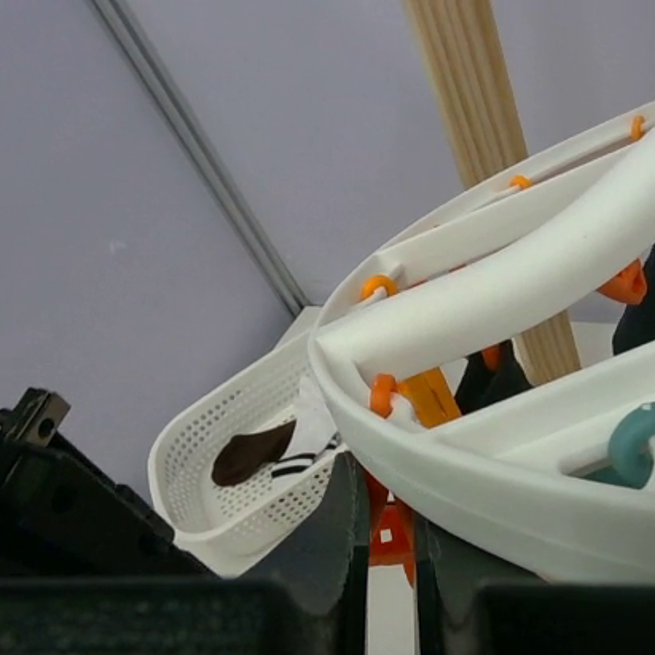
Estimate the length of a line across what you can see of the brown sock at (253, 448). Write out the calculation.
Real size: about 13.0 cm
Opposite edges: (212, 474), (294, 424)
Size in pixels = sqrt((294 - 212)^2 + (474 - 424)^2) = 96 px
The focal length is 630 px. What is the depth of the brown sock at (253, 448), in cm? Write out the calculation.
Depth = focal length * real size / size in pixels = 630 * 13.0 / 96 = 85.3 cm
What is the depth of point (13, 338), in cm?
73.0
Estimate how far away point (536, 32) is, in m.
0.567
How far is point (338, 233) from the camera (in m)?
0.910
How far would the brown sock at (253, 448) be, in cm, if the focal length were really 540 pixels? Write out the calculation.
Depth = focal length * real size / size in pixels = 540 * 13.0 / 96 = 73.1 cm
